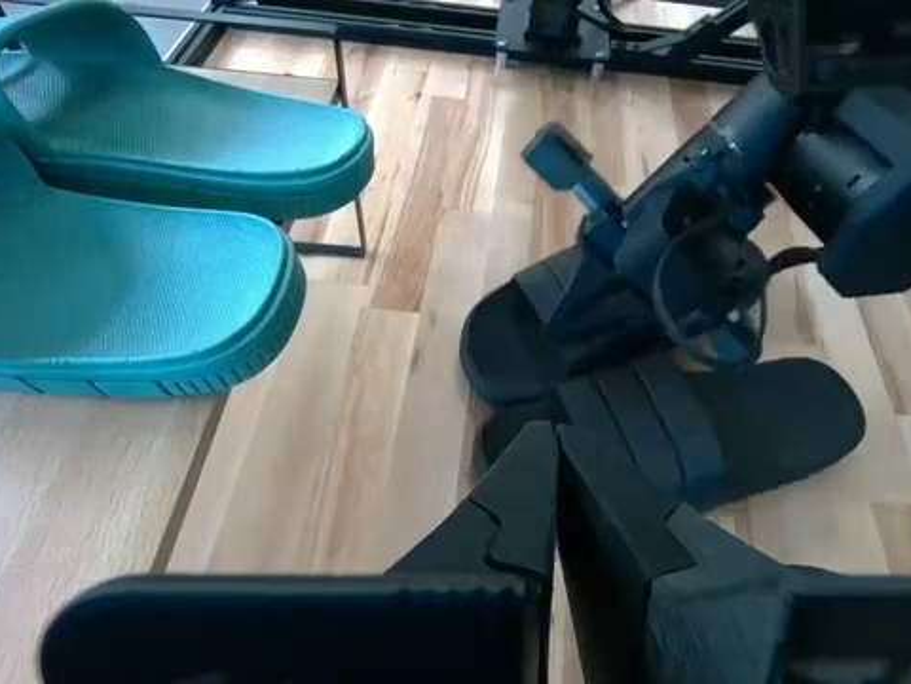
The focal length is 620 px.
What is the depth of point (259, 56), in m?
0.630
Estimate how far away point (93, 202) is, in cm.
24.9
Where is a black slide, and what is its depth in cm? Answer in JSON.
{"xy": [725, 436], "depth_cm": 38.5}
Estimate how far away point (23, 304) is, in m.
0.217
